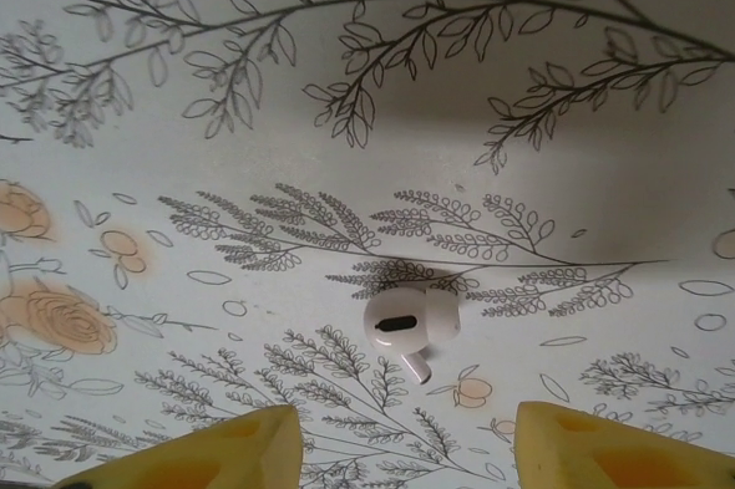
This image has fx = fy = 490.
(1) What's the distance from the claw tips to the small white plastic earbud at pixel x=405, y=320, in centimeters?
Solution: around 2.3 centimeters
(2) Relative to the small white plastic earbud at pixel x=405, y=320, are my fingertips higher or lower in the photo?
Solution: lower
